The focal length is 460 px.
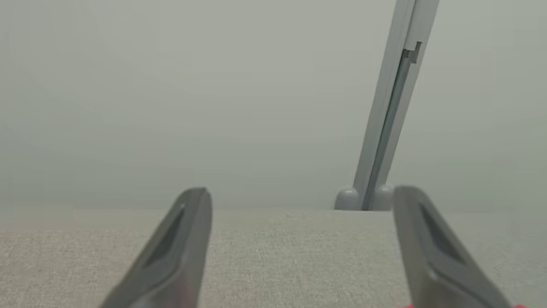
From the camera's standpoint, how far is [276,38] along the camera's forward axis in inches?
25.91

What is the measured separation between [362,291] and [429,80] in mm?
477

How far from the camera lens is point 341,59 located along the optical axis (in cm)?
68.5

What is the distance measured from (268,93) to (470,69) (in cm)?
33.5

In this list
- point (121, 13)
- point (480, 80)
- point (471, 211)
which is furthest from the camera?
point (471, 211)

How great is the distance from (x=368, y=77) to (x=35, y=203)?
0.537 meters

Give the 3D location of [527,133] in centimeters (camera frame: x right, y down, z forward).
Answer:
(46.3, -3.8, 79.8)

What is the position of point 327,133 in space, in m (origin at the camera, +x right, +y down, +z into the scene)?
(0.088, -0.033, 0.735)

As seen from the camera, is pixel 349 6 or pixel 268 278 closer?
pixel 268 278

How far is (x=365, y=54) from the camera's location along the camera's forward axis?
688 millimetres

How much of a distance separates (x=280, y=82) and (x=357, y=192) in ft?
0.809

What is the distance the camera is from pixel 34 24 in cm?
60.5

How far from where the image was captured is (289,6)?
64.1cm

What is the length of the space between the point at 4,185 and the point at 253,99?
1.254 feet

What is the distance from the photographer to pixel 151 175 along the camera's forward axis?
0.722 meters

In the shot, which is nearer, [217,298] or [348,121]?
[217,298]

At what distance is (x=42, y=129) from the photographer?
666mm

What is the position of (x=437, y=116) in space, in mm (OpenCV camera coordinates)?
(280, -64, 763)

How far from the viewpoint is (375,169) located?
2.611ft

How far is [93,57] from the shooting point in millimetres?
634

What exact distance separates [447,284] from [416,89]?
70.4 centimetres

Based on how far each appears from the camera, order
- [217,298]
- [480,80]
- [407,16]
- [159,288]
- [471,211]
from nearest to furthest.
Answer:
[159,288] < [217,298] < [407,16] < [480,80] < [471,211]

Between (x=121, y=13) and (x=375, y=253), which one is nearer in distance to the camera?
(x=375, y=253)
